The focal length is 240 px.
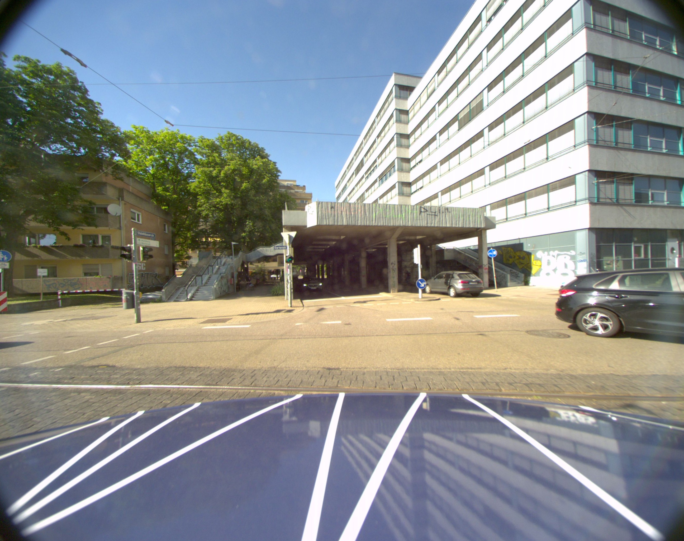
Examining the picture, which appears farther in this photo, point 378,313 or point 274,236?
point 274,236

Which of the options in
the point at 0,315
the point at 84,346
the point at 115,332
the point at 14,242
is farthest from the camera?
the point at 14,242

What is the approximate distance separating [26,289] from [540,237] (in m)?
41.5

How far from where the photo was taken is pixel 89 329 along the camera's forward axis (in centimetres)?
892

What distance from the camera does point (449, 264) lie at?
27.1 m

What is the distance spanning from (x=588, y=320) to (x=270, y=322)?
9.13 m

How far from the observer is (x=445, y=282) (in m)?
15.0

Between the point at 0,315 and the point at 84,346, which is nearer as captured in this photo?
the point at 84,346

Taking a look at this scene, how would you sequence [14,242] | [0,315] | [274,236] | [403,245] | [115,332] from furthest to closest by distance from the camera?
[274,236]
[403,245]
[14,242]
[0,315]
[115,332]

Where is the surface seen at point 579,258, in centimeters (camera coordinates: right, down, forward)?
(1594, -100, 1620)

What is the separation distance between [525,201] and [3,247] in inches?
1487

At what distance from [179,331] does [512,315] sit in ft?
38.2

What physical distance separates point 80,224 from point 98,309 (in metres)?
7.28

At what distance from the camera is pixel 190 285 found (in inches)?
782

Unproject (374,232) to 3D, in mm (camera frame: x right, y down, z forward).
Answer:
(2371, -3033, 18101)

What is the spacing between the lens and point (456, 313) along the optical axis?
30.0ft

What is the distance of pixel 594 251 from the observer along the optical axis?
15.8 metres

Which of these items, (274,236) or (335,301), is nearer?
(335,301)

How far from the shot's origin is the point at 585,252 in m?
15.9

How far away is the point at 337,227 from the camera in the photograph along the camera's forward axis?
14977 millimetres

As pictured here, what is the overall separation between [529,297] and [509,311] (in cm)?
639

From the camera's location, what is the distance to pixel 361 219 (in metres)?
15.3

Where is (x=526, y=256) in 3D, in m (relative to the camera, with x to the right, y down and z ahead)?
(15.10, -1.37, 19.77)
